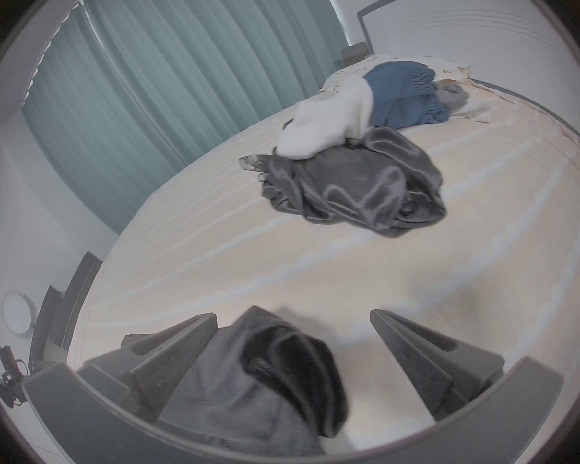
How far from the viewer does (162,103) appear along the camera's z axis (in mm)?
936

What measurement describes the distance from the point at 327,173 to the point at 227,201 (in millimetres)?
228

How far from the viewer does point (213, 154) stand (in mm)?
829

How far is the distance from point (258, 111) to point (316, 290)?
147.6 cm

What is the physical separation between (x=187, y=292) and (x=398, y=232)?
0.265m

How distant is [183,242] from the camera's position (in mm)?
304

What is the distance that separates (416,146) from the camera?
0.137 m

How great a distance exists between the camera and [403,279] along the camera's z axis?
0.115 metres

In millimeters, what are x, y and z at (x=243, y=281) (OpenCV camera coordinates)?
(-52, 56, 179)

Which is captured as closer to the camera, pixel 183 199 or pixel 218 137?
pixel 183 199

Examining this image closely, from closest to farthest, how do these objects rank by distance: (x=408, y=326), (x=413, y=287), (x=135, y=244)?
(x=408, y=326), (x=413, y=287), (x=135, y=244)

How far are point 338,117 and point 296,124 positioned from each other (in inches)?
2.47

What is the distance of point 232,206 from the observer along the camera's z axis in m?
0.305

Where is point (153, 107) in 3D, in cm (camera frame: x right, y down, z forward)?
(-112.6, -102.4, 93.4)

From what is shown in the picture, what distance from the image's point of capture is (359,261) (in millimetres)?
141

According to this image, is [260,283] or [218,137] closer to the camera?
[260,283]

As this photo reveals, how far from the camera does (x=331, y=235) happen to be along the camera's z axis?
0.171m

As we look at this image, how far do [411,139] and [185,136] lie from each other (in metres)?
1.609

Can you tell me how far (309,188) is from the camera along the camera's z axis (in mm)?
184

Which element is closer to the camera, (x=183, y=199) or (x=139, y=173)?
(x=183, y=199)

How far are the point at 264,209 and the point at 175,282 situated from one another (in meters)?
0.187

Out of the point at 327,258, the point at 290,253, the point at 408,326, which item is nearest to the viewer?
the point at 408,326

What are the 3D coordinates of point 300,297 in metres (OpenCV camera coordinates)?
(0.009, 0.058, 0.143)
